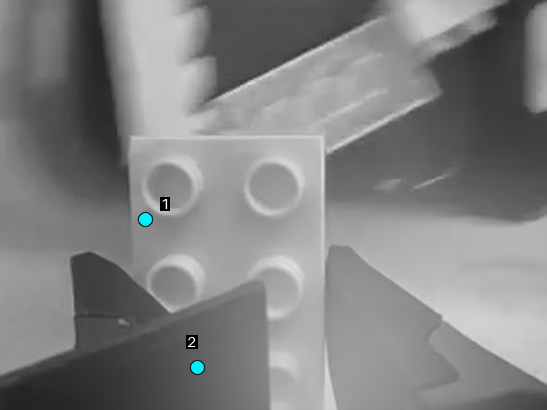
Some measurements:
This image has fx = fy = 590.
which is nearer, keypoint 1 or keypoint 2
Keypoint 2.
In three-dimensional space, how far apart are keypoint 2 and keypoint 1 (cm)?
3.9 centimetres.
